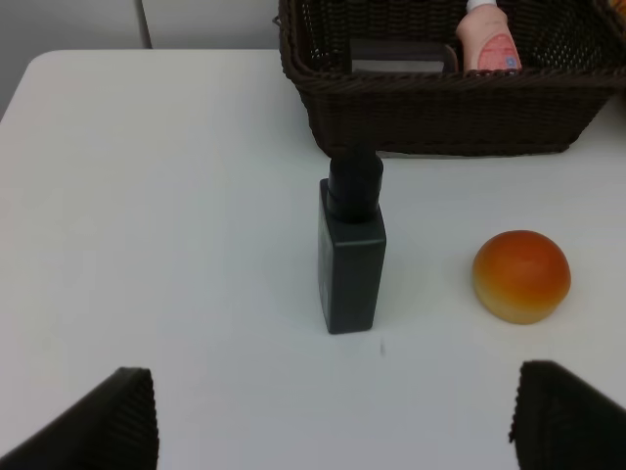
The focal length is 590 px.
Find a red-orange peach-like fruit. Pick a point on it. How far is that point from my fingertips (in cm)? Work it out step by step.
Where the fingertips would meet: at (334, 383), depth: about 12.4 cm
Red-orange peach-like fruit: at (521, 275), depth: about 41.6 cm
Forward = object depth - fingertip depth = 41.6 - 12.4 = 29.2 cm
Right of the fingertips: about 13.8 cm
Down from the fingertips: about -0.5 cm
Total distance = sqrt(forward^2 + right^2 + down^2) = sqrt(29.2^2 + 13.8^2 + (-0.5)^2) = 32.3 cm
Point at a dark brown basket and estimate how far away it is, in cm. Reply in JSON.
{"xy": [439, 118], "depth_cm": 49.5}
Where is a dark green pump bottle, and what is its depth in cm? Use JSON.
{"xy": [353, 255], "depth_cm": 35.8}
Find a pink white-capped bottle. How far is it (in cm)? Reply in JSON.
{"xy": [486, 42], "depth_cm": 54.8}
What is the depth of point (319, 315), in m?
0.438
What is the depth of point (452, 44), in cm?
62.2
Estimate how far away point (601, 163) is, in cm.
55.1
